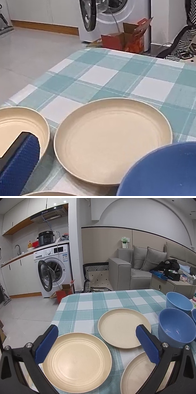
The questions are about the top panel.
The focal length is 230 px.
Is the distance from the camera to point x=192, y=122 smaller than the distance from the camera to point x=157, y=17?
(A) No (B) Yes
(B)
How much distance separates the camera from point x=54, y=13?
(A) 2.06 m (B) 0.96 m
(A)
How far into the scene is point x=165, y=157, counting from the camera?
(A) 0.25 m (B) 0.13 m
(A)
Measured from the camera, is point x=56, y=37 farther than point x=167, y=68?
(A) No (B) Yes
(B)
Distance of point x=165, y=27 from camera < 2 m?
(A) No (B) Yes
(B)
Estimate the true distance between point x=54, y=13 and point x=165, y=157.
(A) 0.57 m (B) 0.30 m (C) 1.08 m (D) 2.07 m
(D)
